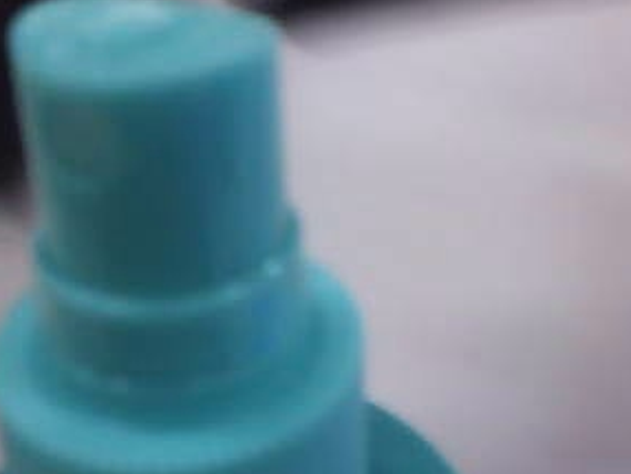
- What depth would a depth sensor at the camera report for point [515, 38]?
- 33.6 cm
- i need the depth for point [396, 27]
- 34.3 cm
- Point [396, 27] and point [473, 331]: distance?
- 13.0 cm
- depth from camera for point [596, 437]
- 23.6 cm
